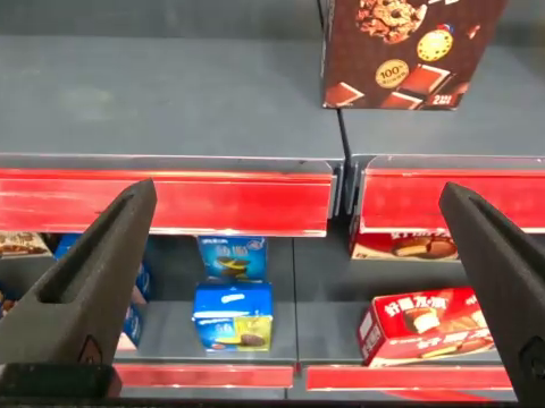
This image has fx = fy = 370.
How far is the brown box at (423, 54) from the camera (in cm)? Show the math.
Actual span ≈ 9.2 cm
Edge pixels: (324, 54), (481, 54)
Span in pixels = 481 − 324 = 157 px
Depth = focal length × actual span ÷ span in pixels = 370 × 9.2 ÷ 157 = 21.7 cm
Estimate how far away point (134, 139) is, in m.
0.23
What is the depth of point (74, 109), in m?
0.24
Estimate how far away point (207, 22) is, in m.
0.32
